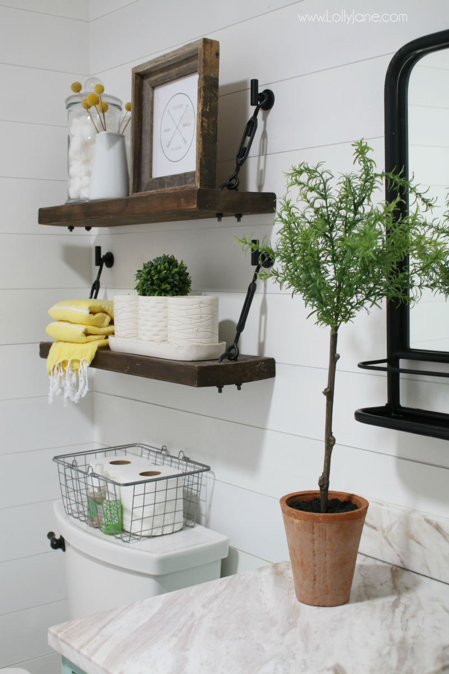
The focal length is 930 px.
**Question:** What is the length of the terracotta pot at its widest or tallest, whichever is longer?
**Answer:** 18 centimeters

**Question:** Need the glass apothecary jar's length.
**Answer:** 27 centimeters

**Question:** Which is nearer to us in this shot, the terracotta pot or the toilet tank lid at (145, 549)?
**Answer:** The terracotta pot

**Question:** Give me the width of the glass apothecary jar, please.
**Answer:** 10 centimeters

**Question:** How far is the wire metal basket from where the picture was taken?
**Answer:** 177 centimeters

